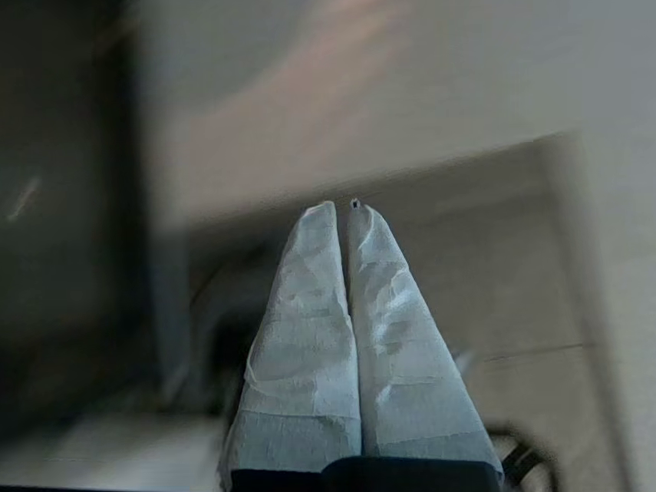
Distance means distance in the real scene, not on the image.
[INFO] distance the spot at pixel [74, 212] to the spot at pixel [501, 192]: 39.8 cm
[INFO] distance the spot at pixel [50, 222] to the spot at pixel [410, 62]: 37.8 cm
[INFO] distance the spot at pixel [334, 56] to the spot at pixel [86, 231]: 29.0 cm
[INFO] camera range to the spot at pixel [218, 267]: 44.9 cm
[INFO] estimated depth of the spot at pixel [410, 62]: 42.3 cm
